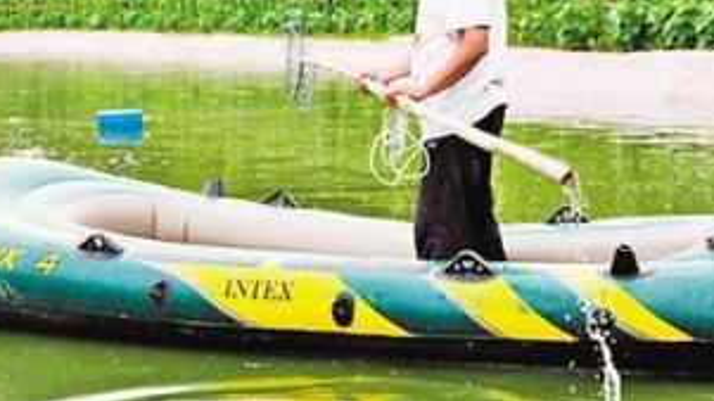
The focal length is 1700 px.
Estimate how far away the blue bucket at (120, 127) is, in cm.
1268.8
